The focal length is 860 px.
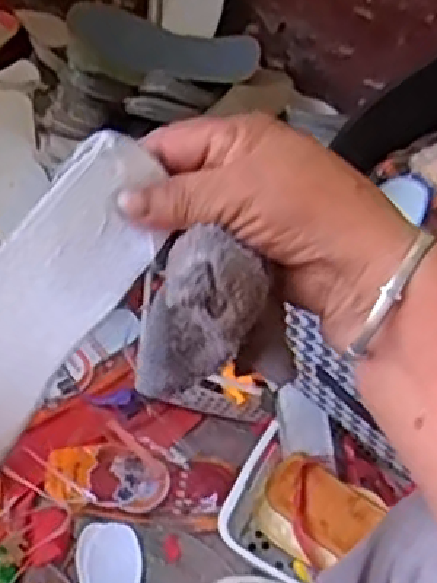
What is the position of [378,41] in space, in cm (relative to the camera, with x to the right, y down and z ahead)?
(20.8, -32.4, 118.8)

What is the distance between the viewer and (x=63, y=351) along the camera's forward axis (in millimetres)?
370

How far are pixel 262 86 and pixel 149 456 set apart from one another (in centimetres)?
51.5

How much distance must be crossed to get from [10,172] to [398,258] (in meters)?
0.666

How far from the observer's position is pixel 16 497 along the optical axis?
863 mm

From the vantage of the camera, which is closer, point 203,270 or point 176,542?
point 203,270

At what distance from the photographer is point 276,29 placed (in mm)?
1241

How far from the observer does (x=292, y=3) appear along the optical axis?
1.211 metres

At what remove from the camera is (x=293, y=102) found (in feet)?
3.898

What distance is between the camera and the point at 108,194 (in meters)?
0.367

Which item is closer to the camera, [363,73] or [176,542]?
[176,542]

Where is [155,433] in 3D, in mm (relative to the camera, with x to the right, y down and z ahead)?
(-69, 154, 915)

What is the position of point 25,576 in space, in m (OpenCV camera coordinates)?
(-0.192, 0.282, 0.815)

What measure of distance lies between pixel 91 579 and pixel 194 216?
564 mm

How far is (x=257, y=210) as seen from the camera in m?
0.351

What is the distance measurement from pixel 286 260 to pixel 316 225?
0.83 inches

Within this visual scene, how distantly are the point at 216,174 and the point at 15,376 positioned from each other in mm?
119

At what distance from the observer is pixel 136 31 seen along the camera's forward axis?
1152 mm

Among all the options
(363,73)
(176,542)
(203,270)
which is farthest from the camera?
(363,73)

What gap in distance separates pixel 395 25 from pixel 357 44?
0.060 metres

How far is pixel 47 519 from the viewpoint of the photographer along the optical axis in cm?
85.8

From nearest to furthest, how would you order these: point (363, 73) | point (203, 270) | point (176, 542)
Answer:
point (203, 270) → point (176, 542) → point (363, 73)
